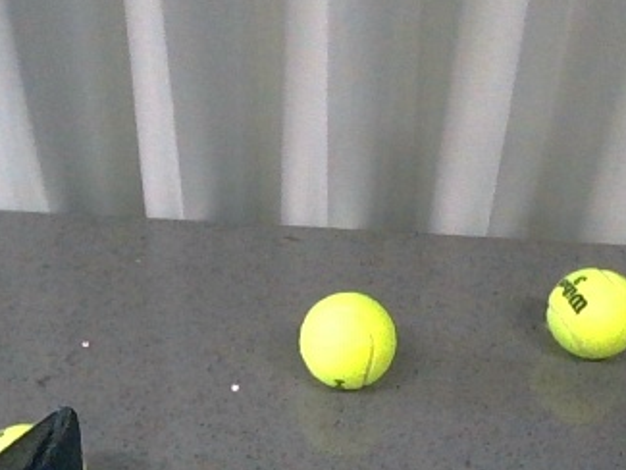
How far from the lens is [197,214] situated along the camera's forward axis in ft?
2.492

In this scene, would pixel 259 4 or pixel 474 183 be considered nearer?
pixel 259 4

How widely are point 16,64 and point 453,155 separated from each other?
399 mm

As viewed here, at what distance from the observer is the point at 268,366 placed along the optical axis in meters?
0.560

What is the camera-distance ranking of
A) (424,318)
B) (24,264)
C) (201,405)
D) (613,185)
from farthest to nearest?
(613,185) → (24,264) → (424,318) → (201,405)

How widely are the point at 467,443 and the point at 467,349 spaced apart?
4.19 inches

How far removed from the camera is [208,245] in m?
0.722

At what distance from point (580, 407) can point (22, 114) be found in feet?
1.768

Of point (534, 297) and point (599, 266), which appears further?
point (599, 266)

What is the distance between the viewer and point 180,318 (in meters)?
0.609

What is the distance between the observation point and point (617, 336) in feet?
1.822

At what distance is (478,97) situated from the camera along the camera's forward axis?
68.6cm

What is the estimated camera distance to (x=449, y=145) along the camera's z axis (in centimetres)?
71.3

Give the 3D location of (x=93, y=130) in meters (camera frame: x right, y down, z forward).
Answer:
(-0.210, -0.100, 0.745)

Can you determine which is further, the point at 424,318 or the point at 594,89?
the point at 594,89

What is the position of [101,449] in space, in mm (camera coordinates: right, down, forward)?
(-133, 135, 476)

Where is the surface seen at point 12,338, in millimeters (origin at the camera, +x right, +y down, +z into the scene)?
(-227, 78, 579)

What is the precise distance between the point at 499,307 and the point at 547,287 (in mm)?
60

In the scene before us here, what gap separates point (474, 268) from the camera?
27.83 inches

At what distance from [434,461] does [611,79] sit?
0.402 m

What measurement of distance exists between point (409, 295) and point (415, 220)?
0.127 m

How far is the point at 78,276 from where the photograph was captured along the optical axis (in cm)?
66.1

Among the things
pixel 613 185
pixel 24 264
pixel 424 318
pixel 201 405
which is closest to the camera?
pixel 201 405
